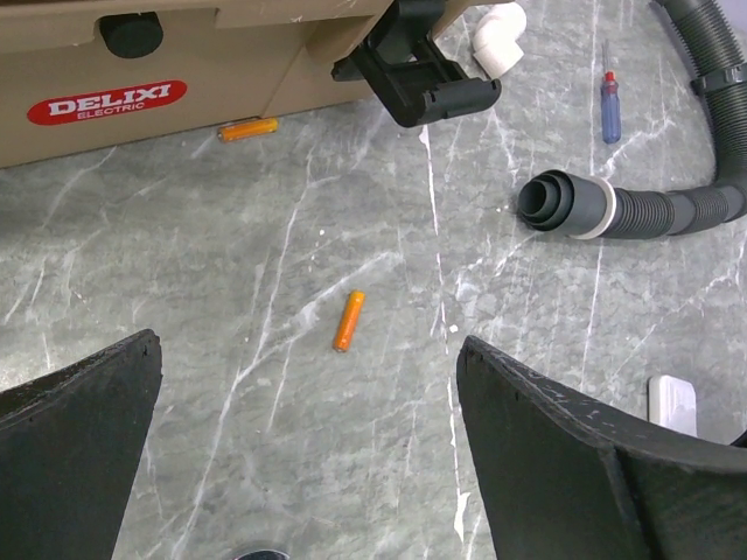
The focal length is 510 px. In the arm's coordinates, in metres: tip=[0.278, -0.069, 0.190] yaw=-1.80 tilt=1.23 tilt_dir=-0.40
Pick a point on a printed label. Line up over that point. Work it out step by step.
Printed label: at (91, 105)
Spot straight below the gripper: (196, 391)
Gap right in the picture ≈ -0.077 m
Gap up in the picture ≈ 0.131 m
Picture right, in the arm's axes = (cos(yaw), sin(yaw)) = (cos(-1.80), sin(-1.80)) = (-0.227, -0.974)
Picture up, in the arm's axes = (-sin(yaw), cos(yaw)) = (0.974, -0.227)
Move = gap right · picture right + gap up · picture up = -0.077 · (-0.227, -0.974) + 0.131 · (0.974, -0.227) = (0.145, 0.045) m
Target = tip + move = (0.278, -0.069) + (0.145, 0.045) = (0.423, -0.024) m
Distance to move = √(0.145² + 0.045²) = 0.152 m
Lined up to begin with (within 0.02 m)? 0.152 ≥ 0.02, so no
